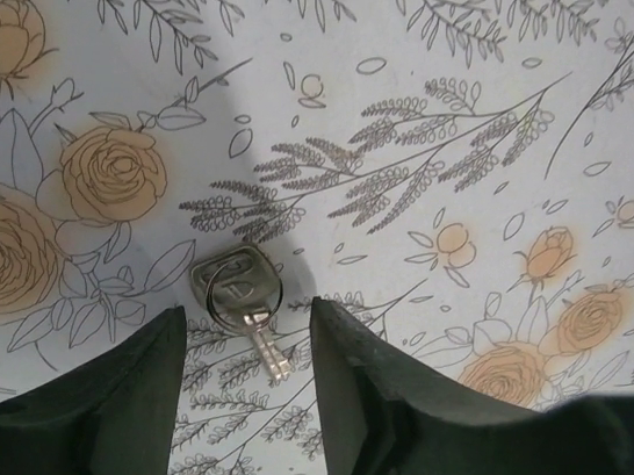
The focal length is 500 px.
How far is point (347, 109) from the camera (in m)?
0.13
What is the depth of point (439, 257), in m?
0.16
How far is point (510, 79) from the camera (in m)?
0.14
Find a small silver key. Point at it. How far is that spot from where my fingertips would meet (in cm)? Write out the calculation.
Where the fingertips would meet: at (248, 309), depth ~ 14.9 cm
Small silver key: at (237, 287), depth ~ 15.1 cm
Forward = object depth - fingertip depth = 15.1 - 14.9 = 0.2 cm
Right of the fingertips ~ -0.3 cm
Down from the fingertips ~ -0.7 cm
Distance = sqrt(forward**2 + right**2 + down**2) = sqrt(0.2**2 + (-0.3)**2 + (-0.7)**2) = 0.8 cm
